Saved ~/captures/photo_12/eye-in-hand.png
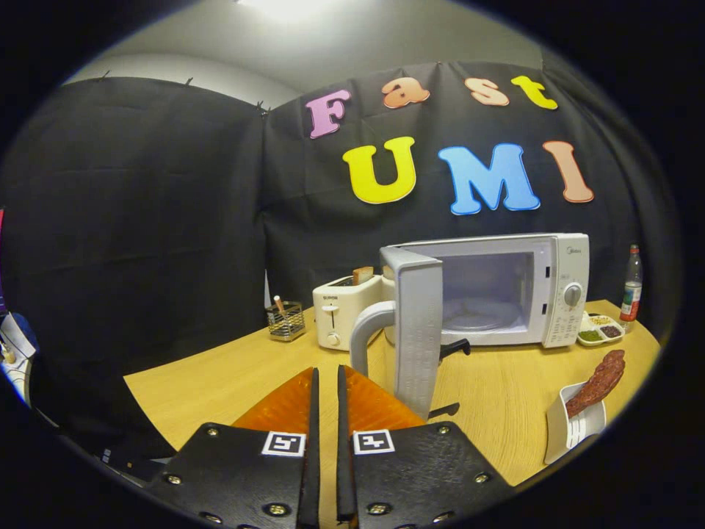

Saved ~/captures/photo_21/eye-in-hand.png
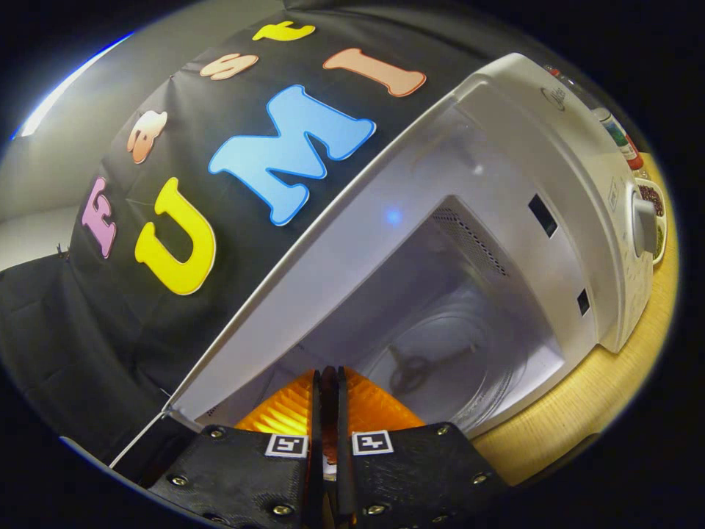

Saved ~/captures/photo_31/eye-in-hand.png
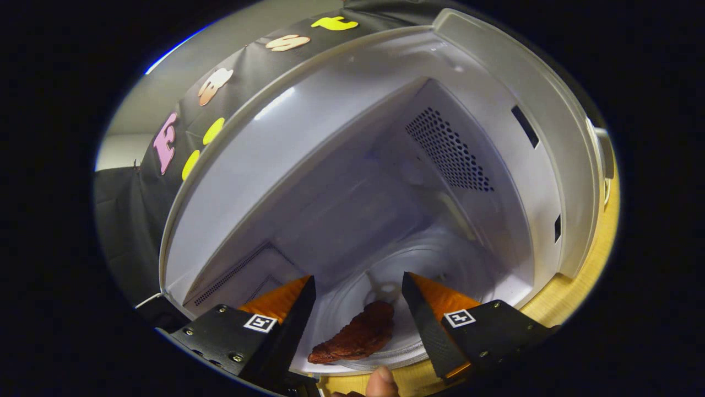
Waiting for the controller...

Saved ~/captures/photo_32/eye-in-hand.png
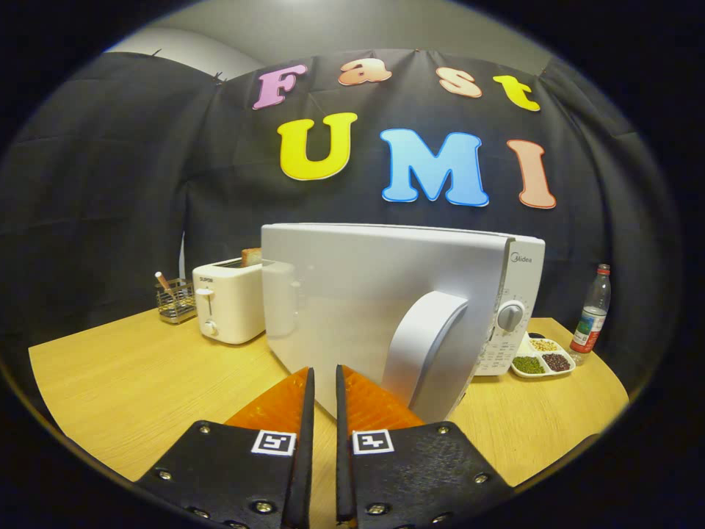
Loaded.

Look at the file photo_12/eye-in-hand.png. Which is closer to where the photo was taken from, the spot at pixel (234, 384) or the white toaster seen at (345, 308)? The spot at pixel (234, 384)
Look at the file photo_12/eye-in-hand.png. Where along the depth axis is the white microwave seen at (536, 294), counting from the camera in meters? 0.32 metres
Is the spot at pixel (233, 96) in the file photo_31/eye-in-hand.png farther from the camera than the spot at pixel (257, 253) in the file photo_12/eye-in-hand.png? No
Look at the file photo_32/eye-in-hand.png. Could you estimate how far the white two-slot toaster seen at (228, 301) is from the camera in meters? 0.35 metres
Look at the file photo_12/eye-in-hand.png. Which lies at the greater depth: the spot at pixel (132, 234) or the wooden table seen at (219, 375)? The spot at pixel (132, 234)
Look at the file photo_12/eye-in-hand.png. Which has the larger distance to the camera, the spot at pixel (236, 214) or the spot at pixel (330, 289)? The spot at pixel (236, 214)
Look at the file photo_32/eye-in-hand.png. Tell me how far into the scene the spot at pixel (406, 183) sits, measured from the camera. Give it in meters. 0.69 metres
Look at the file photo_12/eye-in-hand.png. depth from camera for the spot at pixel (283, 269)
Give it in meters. 1.05 metres
